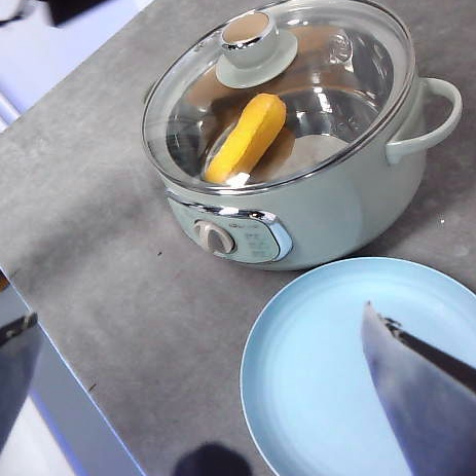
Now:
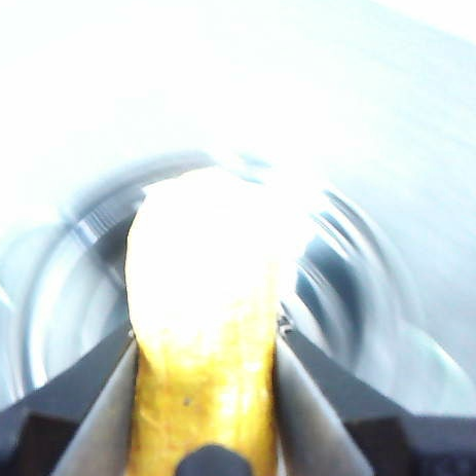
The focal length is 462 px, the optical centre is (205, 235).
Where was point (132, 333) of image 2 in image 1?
moved
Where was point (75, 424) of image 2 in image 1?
on the gripper
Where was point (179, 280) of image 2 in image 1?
out of view
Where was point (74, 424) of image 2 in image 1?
on the gripper
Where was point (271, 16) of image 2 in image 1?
out of view
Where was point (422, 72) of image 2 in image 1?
out of view
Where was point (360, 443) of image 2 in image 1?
on the gripper
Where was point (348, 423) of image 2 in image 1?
on the gripper
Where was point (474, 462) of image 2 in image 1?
on the gripper
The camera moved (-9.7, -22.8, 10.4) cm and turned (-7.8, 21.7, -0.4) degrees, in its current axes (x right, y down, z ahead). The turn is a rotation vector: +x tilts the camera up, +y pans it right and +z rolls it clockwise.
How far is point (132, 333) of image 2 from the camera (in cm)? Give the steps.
Match in image 1: it moved, so can't triangulate
Estimated depth ≈ 11.6 cm
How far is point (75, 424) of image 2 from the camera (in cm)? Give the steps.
Match in image 1: it moves with the camera, so can't triangulate
Estimated depth ≈ 8.0 cm
